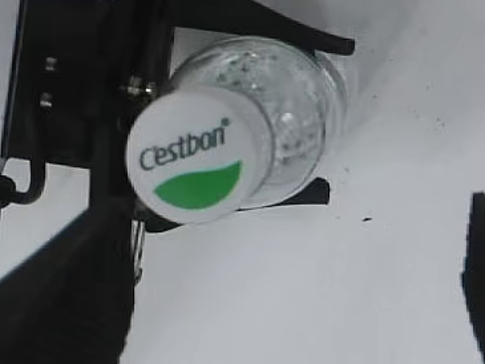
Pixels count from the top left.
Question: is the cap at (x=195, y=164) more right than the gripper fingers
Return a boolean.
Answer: false

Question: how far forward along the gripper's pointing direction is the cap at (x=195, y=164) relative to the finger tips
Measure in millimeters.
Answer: The cap at (x=195, y=164) is 32 mm ahead.

